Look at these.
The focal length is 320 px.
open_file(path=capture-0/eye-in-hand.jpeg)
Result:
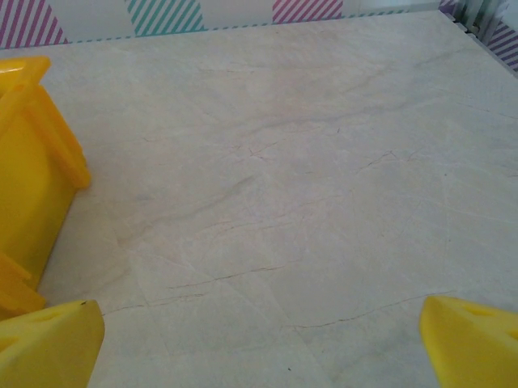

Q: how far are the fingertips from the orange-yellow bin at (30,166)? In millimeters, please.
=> 151 mm.
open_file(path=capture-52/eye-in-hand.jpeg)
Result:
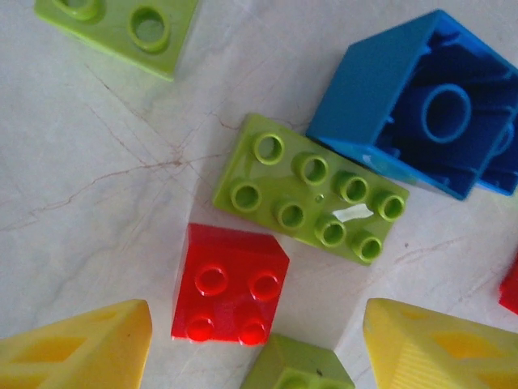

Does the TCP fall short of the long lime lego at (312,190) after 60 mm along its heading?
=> No.
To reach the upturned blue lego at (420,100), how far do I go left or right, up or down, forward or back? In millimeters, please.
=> Right 38 mm / up 60 mm / forward 7 mm.
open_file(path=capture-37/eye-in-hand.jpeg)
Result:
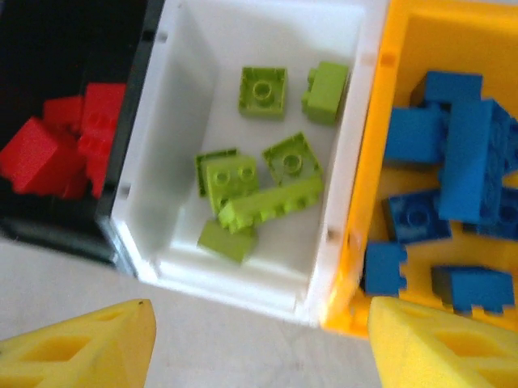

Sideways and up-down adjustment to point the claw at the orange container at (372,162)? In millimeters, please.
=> Right 53 mm / up 20 mm.
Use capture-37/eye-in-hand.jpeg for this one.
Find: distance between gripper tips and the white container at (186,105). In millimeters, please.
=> 157 mm.
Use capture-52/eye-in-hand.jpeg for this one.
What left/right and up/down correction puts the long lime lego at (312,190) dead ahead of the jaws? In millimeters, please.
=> Right 18 mm / up 29 mm.
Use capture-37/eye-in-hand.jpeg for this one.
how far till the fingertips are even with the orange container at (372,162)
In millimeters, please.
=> 73 mm.
